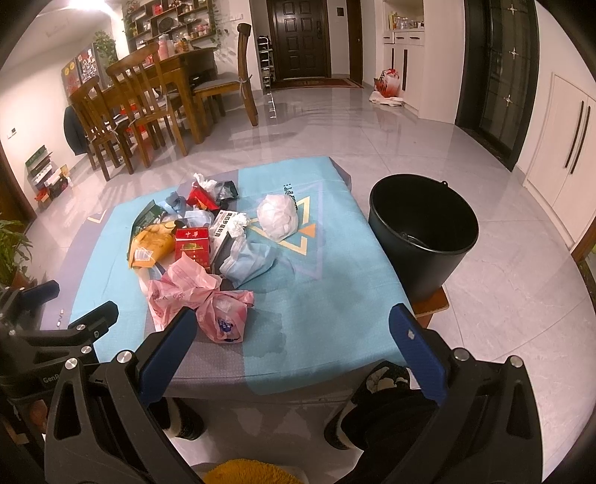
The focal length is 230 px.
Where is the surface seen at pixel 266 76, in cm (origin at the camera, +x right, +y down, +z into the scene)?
(-42.5, -243.9, 269.3)

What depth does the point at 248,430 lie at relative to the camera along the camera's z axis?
42.4 cm

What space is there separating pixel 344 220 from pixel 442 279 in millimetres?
218

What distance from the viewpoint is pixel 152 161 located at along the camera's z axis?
1.49 meters

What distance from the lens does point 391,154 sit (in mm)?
1218

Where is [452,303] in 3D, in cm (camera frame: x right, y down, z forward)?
(48.7, 18.8, 58.1)

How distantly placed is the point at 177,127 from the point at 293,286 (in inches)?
60.38

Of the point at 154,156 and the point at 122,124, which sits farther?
the point at 154,156

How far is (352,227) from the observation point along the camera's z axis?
1.297 feet

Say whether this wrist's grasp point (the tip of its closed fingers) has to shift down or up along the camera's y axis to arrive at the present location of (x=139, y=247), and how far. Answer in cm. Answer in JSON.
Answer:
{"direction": "up", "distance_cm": 3.0}

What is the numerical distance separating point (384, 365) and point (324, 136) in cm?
146.4

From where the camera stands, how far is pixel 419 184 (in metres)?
0.42

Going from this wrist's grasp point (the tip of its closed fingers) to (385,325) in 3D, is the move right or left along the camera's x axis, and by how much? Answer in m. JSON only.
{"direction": "right", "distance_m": 0.118}

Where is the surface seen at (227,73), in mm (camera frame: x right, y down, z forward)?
(-915, -2248, 2344)

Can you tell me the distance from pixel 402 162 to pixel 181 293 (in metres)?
1.27

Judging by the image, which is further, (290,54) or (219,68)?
(290,54)

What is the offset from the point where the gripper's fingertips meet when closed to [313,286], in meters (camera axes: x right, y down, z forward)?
(0.024, 0.026, 0.200)

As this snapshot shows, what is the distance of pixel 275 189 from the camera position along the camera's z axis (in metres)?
0.49

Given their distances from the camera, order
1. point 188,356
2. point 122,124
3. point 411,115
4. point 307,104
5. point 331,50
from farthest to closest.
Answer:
point 331,50, point 307,104, point 411,115, point 122,124, point 188,356

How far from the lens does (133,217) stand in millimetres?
485

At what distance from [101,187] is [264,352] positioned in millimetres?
2058

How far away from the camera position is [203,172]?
1216 mm

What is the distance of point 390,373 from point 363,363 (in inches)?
8.06

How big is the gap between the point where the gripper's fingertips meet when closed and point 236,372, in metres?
0.19

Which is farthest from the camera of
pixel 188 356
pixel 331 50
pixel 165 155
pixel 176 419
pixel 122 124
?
pixel 331 50

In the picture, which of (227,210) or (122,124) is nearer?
(227,210)

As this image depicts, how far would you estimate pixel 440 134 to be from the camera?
4.873 ft
